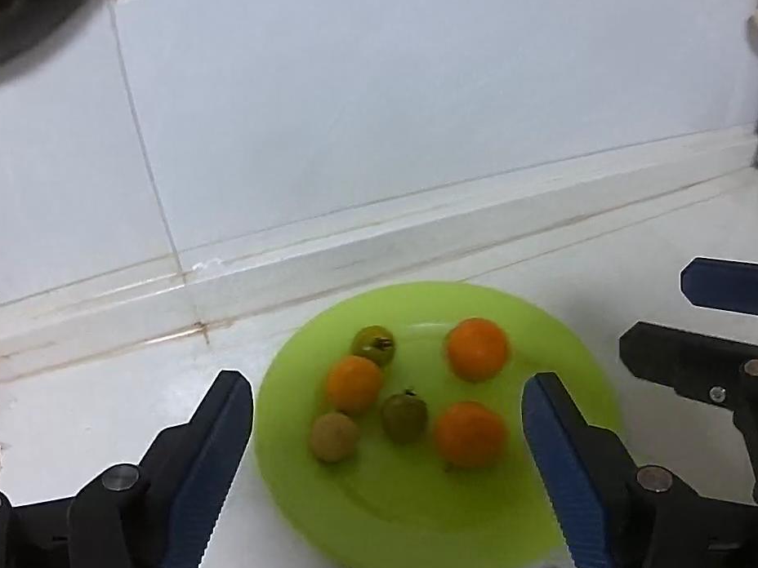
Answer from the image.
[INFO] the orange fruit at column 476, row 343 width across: 3.9 centimetres.
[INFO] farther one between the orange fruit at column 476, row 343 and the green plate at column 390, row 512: The orange fruit.
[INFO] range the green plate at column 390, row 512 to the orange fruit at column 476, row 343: 11.5 centimetres.
